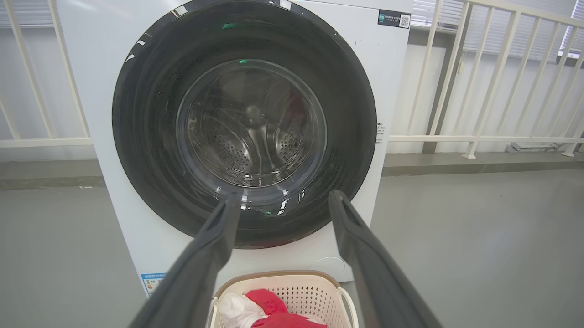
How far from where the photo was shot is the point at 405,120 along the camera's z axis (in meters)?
1.587

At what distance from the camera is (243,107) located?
1.499ft

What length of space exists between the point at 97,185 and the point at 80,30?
1203 mm

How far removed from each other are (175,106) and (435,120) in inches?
72.56

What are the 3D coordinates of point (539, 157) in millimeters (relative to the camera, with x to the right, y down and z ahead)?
(2039, -160, 1760)

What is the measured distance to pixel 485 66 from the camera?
1.528 metres

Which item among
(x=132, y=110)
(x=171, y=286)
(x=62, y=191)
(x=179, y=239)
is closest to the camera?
(x=171, y=286)

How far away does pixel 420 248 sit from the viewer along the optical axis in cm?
87.1

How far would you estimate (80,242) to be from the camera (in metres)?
0.827

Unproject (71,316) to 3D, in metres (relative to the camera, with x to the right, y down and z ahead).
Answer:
(-0.614, 0.387, 0.573)

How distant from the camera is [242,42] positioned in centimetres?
36.1

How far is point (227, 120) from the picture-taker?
0.469 meters

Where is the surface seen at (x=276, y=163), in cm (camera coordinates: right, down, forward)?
(-4.1, -2.9, 52.4)

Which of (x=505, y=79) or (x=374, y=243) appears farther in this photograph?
(x=505, y=79)

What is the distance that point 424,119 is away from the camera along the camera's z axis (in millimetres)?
1684

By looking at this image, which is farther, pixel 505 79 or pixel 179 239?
pixel 505 79

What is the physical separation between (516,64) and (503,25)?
323 millimetres

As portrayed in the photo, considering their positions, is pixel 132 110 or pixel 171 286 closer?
pixel 171 286

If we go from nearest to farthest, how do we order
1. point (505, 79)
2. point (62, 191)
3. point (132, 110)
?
point (132, 110), point (62, 191), point (505, 79)

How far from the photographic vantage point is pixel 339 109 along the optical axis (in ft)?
1.417

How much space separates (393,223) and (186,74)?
98.7 centimetres

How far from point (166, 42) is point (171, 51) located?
0.014 metres

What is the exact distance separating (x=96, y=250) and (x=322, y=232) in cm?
84.2
